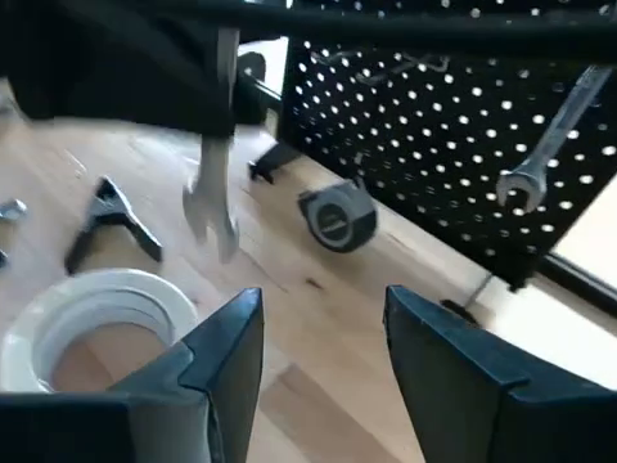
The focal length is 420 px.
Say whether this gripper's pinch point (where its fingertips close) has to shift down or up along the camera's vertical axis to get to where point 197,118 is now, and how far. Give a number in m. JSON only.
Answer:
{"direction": "up", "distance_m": 0.049}

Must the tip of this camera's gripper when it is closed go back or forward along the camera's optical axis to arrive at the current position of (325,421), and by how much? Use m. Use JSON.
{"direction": "forward", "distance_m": 0.170}

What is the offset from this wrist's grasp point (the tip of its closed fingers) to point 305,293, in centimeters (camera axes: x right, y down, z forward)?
(-0.8, 3.4, 24.9)

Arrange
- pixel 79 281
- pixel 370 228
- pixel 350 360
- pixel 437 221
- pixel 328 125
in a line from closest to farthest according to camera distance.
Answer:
pixel 79 281 → pixel 350 360 → pixel 370 228 → pixel 437 221 → pixel 328 125

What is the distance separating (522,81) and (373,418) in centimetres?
25.8

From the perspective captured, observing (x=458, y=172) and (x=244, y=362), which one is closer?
(x=244, y=362)

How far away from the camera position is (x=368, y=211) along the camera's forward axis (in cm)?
34.1

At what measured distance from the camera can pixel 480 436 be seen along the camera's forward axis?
6.4 cm

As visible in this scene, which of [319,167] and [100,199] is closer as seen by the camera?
[100,199]

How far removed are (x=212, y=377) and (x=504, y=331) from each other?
37.1 cm

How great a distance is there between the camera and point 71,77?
0.13 meters

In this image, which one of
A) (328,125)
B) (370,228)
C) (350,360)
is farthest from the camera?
(328,125)

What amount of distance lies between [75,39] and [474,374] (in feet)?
0.43

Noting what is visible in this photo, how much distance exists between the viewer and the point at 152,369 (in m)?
0.06

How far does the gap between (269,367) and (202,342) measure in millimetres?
241

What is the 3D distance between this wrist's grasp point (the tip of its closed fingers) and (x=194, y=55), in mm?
76

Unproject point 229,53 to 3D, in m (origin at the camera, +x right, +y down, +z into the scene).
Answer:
(-0.022, -0.049, 0.113)

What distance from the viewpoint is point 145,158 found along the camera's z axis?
451mm

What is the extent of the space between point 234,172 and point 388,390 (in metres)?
0.28

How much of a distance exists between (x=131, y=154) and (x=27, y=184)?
108 mm

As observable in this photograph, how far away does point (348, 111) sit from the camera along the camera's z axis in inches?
16.84

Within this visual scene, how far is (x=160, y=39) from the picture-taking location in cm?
11.1

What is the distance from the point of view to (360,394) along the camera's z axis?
0.983 feet

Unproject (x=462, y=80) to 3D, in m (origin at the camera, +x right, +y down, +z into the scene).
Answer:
(0.121, -0.119, 0.334)

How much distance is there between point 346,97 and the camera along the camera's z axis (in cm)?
42.2

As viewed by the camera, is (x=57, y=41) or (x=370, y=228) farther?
(x=370, y=228)

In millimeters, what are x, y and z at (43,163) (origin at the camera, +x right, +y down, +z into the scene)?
(-271, -69, 409)
